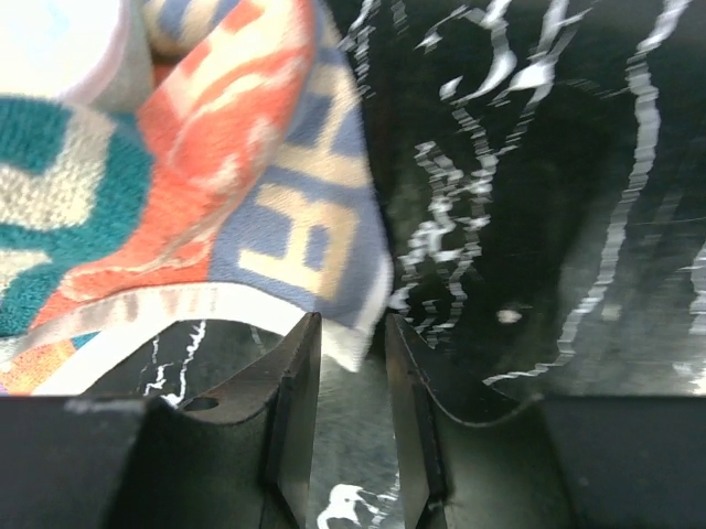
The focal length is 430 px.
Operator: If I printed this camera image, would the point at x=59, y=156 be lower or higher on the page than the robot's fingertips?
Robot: higher
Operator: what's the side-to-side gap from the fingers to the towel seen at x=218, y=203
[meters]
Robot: 0.032 to the left
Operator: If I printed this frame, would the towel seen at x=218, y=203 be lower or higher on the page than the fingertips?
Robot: higher
